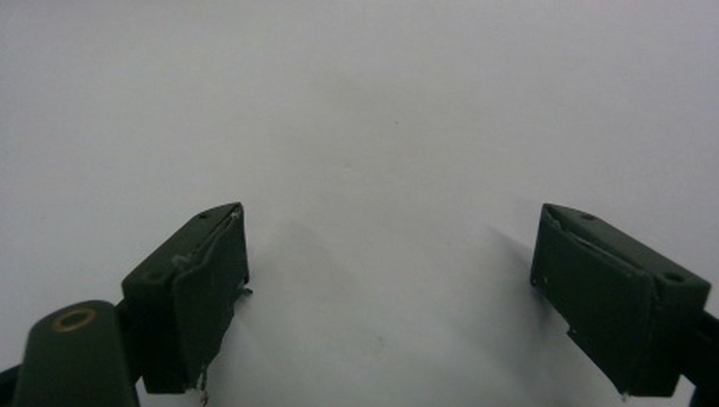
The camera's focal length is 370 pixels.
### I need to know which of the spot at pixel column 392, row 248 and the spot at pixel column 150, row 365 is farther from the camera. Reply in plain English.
For the spot at pixel column 392, row 248 versus the spot at pixel column 150, row 365, the deeper object is the spot at pixel column 392, row 248.

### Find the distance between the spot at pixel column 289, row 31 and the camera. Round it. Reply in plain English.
In this image, the depth of the spot at pixel column 289, row 31 is roughly 16 cm.

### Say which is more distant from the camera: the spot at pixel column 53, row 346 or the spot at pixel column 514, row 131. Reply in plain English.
From the camera's viewpoint, the farther of the spot at pixel column 53, row 346 and the spot at pixel column 514, row 131 is the spot at pixel column 514, row 131.

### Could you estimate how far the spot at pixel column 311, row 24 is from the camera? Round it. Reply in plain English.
Relative to the camera, the spot at pixel column 311, row 24 sits at a depth of 16 cm.

